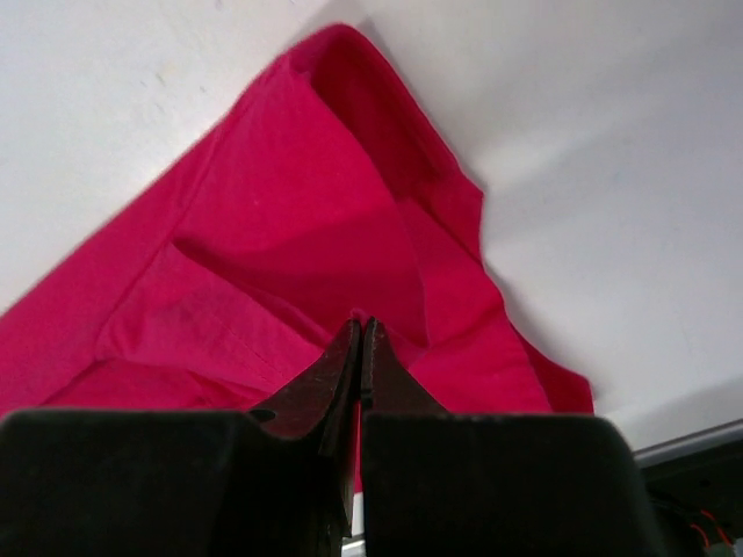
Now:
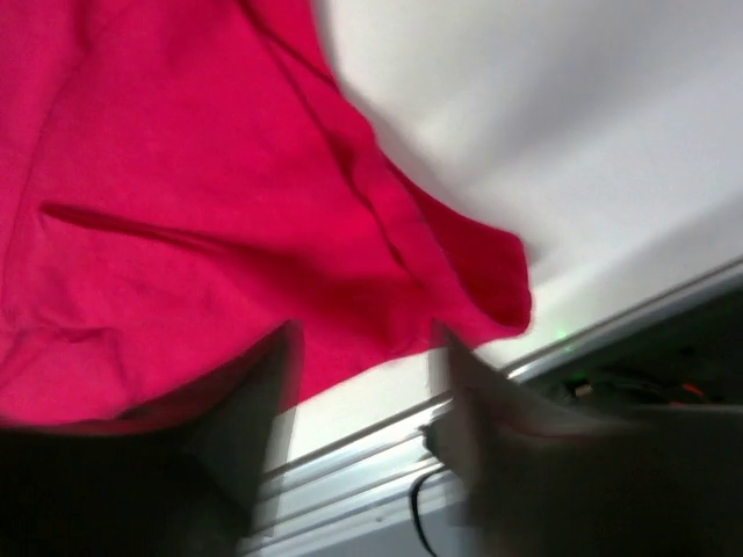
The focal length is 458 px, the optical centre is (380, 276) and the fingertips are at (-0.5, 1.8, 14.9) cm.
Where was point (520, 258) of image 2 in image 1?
[588, 395]
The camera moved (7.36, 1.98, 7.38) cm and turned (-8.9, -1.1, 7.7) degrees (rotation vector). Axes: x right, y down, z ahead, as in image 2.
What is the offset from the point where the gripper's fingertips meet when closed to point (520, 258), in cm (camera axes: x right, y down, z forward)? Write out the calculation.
In image 1: (588, 395)
Lens distortion: small
With the camera's turn undone = (588, 395) rotated by (8.9, 1.1, -7.7) degrees = (603, 294)
Disparity in x = 603 - 520 = 83 px
Pixels from centre = 603 - 380 = 223 px
Depth = (focal length * move right - pixels from centre * move ahead) / disparity = (458 * 7.36 - 223 * 7.38) / 83 = (3370.88 - 1645.74) / 83 = 1725.14 / 83 = 20.8 cm
Right of the camera = (x - centre x) * depth / focal length = (520 - 380) * 20.8 / 458 = 6.4 cm
Down from the camera = (y - centre y) * depth / focal length = (258 - 276) * 20.8 / 458 = -0.8 cm
From the fingertips = (right, down, depth) - fingertips = (6.4, -0.8, 20.8) - (-0.5, 1.8, 14.9) = (6.9, -2.6, 5.9) cm
Between the fingers? no
